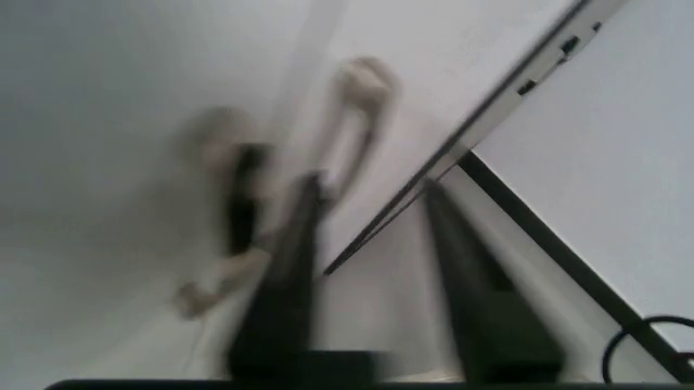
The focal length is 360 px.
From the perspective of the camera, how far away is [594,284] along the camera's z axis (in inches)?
33.55

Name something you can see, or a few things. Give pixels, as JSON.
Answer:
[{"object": "handle", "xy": [359, 105]}]
